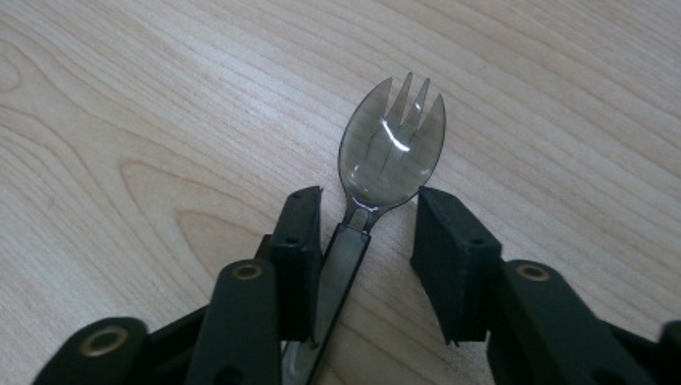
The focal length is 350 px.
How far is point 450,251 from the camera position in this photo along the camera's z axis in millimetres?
74

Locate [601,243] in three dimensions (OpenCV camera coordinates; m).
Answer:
(0.083, 0.016, 0.109)

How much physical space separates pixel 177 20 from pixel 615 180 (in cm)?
16.7

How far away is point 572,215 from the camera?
0.366 ft

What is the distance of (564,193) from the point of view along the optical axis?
0.371ft

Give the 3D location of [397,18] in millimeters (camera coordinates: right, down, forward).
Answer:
(22, -65, 130)

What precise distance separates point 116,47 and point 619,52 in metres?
0.185

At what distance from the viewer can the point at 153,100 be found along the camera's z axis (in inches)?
5.01

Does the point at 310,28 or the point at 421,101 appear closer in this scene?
the point at 421,101

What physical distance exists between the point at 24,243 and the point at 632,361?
0.164 m

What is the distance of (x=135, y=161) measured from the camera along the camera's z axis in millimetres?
123

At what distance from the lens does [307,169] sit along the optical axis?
0.120 metres

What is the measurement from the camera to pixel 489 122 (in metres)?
0.120

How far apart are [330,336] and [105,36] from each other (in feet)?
0.458

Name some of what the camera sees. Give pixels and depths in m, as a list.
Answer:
- smoky plastic spork (391,148): 0.094 m

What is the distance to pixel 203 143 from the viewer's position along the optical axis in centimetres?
12.3

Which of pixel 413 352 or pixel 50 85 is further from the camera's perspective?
pixel 50 85
